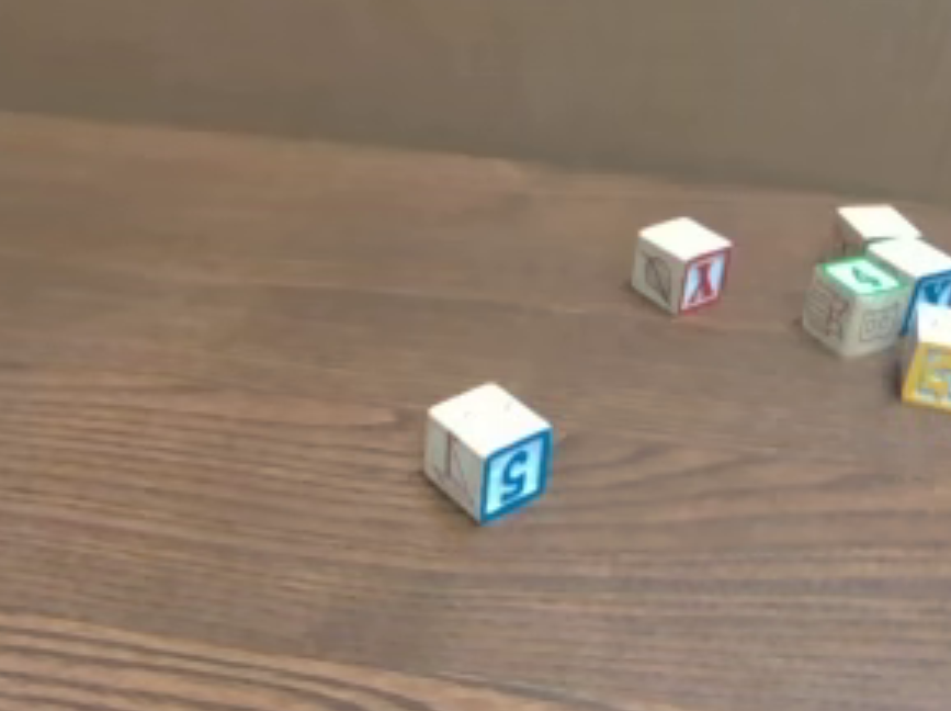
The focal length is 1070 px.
Query: For a person standing where the camera is and facing the same way, which hand, left or right, is farther from the cream cube located at (682, 255)?
Result: left
Query: Swiping on a touchscreen showing this image from the cream cube located at (682, 255) straight over to the smooth butterfly cube located at (485, 436), would the swipe go right or left?
Result: left
Query: Measuring in pixels up from the bottom edge of the photo, is the cream cube located at (682, 255) at a greater height than the smooth butterfly cube located at (485, 436)?
Result: yes
Query: If the image were displayed upside down on a monitor, which of the cream cube located at (682, 255) or the smooth butterfly cube located at (485, 436) would a viewer see further up the screen?
Result: the smooth butterfly cube
